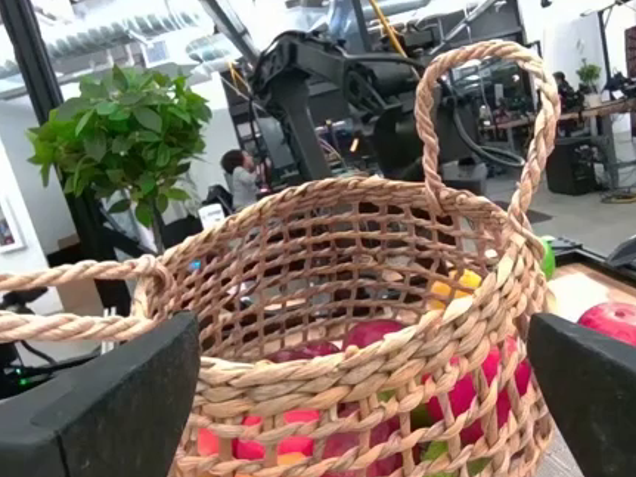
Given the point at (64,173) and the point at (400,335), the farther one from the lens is the point at (64,173).
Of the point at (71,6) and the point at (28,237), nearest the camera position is the point at (71,6).
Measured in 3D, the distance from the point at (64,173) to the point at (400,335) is five hundred ninety millimetres.
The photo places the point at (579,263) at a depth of seven hundred twenty-two millimetres.
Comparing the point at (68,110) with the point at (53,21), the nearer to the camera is the point at (68,110).
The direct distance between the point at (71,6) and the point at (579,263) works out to five thousand one hundred eighteen millimetres.
